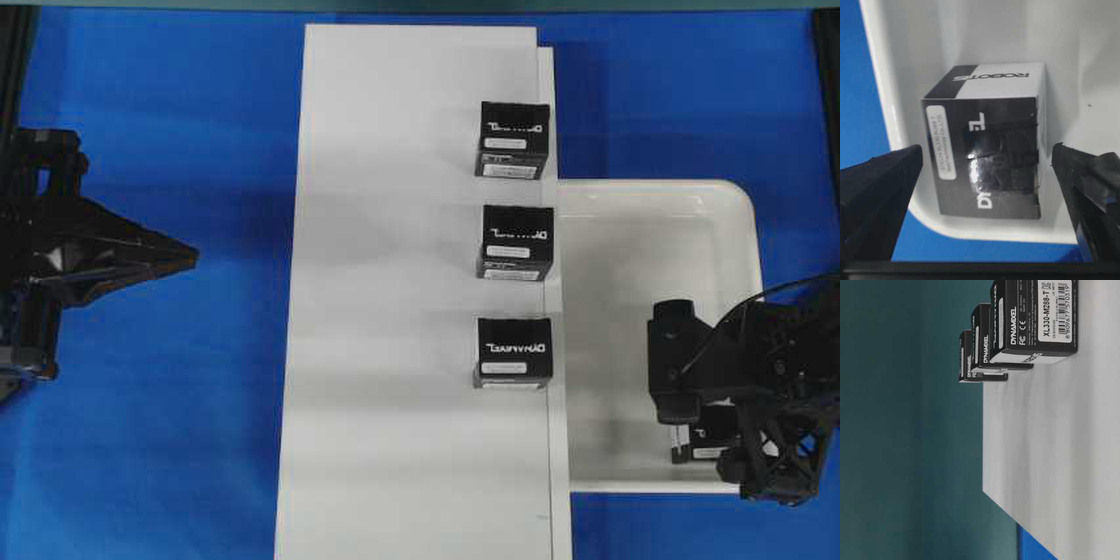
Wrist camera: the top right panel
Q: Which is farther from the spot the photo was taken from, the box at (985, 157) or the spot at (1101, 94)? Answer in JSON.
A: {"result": "spot at (1101, 94)"}
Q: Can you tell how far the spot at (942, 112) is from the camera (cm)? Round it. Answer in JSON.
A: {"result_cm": 15}
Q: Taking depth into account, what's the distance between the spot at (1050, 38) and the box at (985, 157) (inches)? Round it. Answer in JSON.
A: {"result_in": 3}
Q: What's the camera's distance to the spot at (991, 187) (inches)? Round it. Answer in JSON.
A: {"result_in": 6}
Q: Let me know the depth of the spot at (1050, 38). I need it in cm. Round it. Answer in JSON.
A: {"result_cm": 18}
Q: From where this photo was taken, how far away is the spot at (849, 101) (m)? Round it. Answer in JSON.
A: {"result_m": 0.22}
